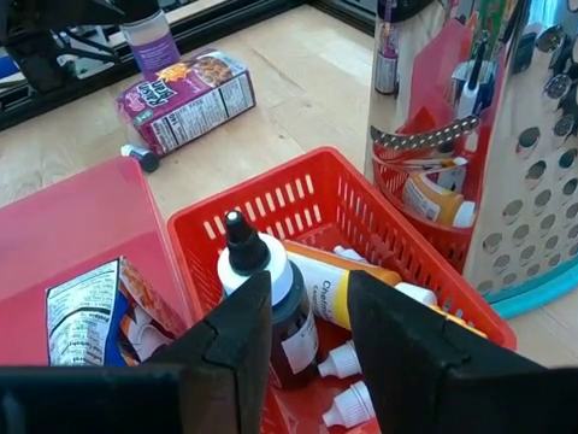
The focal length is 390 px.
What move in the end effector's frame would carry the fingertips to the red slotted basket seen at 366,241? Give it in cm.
right: 4.6 cm / down: 3.7 cm / forward: 11.2 cm
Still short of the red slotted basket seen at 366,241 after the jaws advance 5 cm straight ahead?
yes
